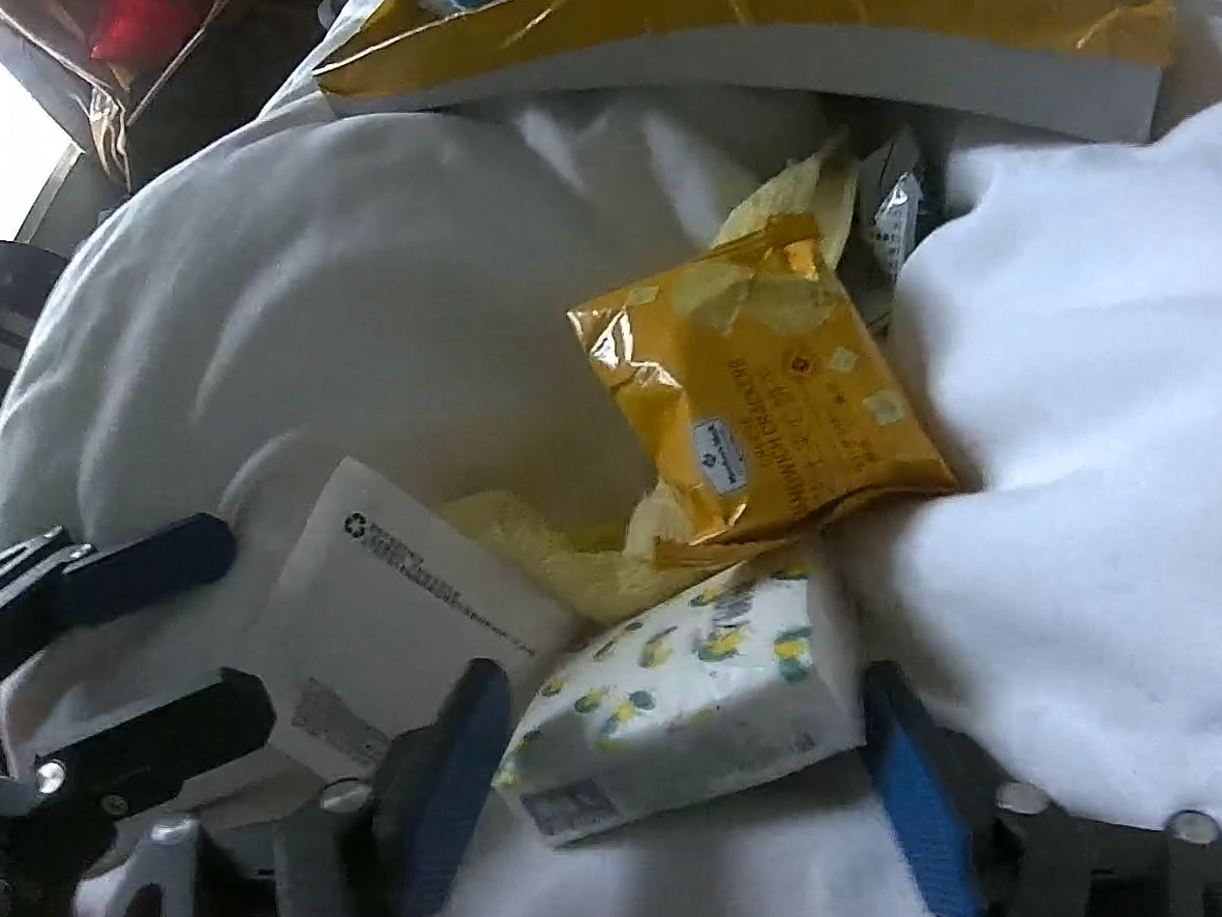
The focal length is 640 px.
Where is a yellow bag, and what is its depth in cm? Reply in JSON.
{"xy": [772, 417], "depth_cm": 12.0}
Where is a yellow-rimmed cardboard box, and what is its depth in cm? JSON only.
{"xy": [1065, 62], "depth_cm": 9.4}
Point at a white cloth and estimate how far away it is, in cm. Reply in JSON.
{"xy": [1220, 360], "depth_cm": 6.6}
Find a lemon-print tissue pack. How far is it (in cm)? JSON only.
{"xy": [726, 687], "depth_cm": 10.0}
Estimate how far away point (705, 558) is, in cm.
12.3
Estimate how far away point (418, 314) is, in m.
0.17
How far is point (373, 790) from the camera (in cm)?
7.7
